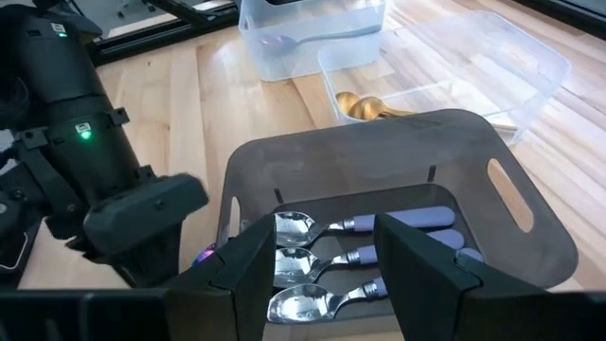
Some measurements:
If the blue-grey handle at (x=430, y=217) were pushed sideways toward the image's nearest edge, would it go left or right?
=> Right.
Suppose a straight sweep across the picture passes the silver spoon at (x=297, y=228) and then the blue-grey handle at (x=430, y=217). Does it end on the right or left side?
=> Right.
